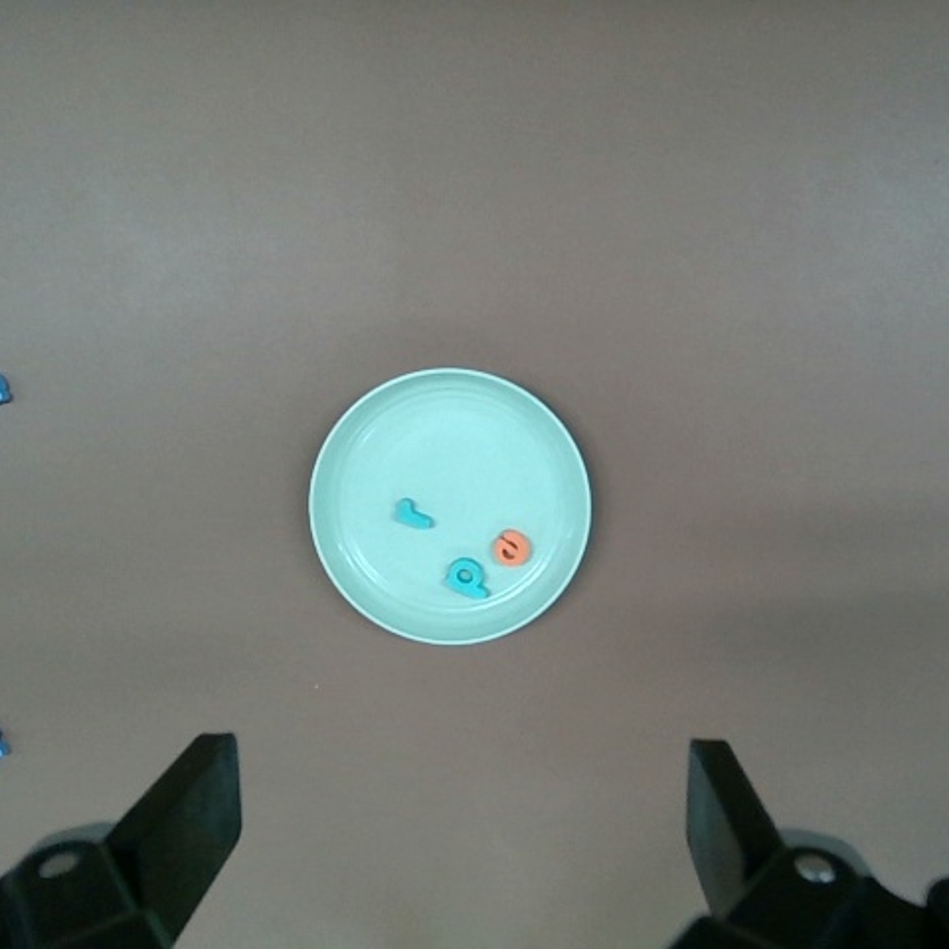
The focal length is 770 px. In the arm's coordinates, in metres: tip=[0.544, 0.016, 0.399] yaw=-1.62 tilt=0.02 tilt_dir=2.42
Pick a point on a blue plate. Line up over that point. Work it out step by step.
Blue plate: at (447, 459)
Going straight down, the gripper lands at: (508, 486)
Gap right in the image ≈ -0.044 m
Gap up in the image ≈ 0.020 m
Image right, in the arm's axes = (cos(yaw), sin(yaw)) = (cos(-1.62), sin(-1.62)) = (-0.049, -0.999)
Image up, in the arm's axes = (-sin(yaw), cos(yaw)) = (0.999, -0.049)
Move = gap right * image right + gap up * image up = -0.044 * (-0.049, -0.999) + 0.020 * (0.999, -0.049) = (0.022, 0.043) m
Target = tip + move = (0.544, 0.016) + (0.022, 0.043) = (0.566, 0.059) m
Distance to move = sqrt(0.022^2 + 0.043^2) = 0.048 m
Lined up before the move (within 0.02 m)? 0.048 >= 0.02, so no
